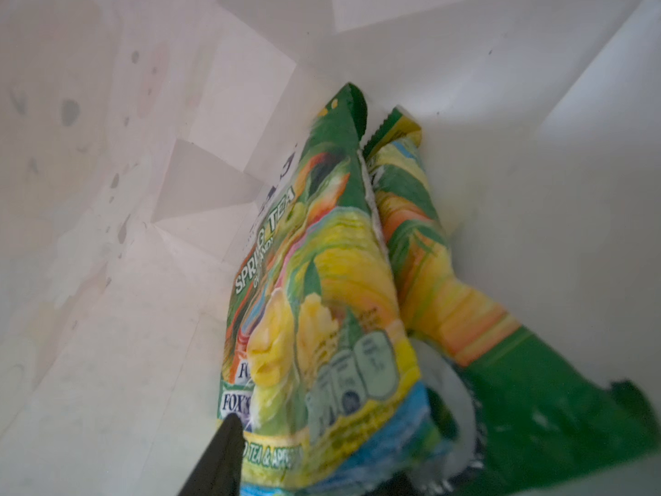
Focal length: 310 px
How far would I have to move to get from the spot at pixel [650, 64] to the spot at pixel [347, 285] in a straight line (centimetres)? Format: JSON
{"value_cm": 10.3}
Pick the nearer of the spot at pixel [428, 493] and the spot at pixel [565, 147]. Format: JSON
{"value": "spot at pixel [428, 493]"}
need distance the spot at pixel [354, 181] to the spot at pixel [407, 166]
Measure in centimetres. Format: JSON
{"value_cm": 3.0}
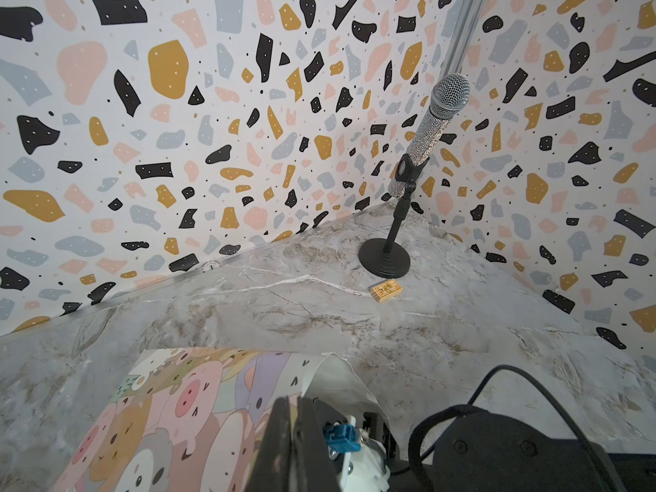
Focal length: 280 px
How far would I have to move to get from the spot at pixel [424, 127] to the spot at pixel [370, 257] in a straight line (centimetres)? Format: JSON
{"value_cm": 26.1}
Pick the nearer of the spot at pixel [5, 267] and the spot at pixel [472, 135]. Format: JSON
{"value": "spot at pixel [5, 267]"}
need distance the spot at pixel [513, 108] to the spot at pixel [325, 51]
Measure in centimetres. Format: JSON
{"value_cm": 43.0}
